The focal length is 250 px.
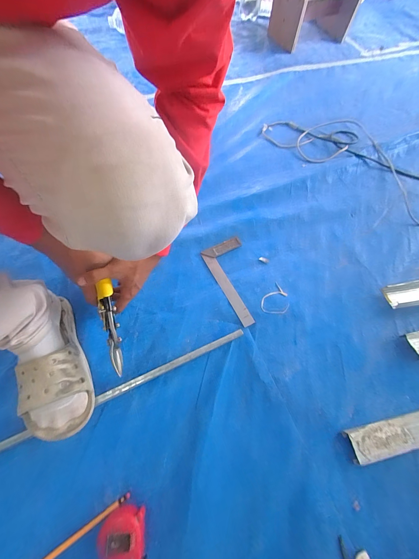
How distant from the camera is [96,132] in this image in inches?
7.38

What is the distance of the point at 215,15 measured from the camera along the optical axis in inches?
9.29

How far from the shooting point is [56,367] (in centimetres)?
39.8

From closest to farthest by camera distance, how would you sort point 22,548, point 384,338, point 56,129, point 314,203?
1. point 56,129
2. point 22,548
3. point 384,338
4. point 314,203

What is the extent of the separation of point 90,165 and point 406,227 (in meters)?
0.789

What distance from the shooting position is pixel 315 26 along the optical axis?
117.5cm

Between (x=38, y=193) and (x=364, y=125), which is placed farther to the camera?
(x=364, y=125)

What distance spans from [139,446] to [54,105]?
48.2 cm

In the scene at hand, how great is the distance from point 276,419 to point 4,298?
0.474 m

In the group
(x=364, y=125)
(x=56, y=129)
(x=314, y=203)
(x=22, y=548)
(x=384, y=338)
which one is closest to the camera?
(x=56, y=129)

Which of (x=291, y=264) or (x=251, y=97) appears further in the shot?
(x=251, y=97)

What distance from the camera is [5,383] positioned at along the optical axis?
452 millimetres

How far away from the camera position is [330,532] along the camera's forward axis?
385mm

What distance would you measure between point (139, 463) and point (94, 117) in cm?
48.9

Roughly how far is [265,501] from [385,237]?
64.2cm

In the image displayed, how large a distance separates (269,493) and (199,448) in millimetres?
132

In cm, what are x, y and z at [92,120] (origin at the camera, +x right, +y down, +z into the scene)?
(-9.1, -12.3, 19.1)

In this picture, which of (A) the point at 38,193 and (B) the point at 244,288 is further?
(B) the point at 244,288

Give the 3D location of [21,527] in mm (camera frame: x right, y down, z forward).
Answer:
(-284, 375, 375)

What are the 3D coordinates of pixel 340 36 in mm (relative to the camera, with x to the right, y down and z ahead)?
(610, -1128, 1151)

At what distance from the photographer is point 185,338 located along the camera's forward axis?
503 mm

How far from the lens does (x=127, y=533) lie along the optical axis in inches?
13.79

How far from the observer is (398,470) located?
1.395 ft
